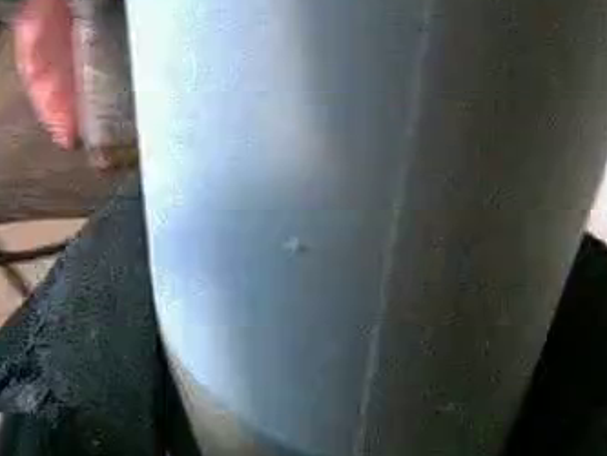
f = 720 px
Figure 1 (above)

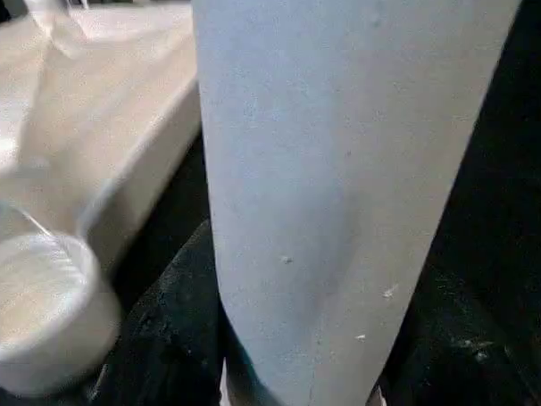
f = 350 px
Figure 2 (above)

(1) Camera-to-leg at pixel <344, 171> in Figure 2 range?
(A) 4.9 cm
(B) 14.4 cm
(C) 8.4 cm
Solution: (A)
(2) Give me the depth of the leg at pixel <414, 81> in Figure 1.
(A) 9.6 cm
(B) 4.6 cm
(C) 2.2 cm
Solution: (B)
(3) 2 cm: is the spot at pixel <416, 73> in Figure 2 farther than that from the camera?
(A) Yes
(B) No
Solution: (A)
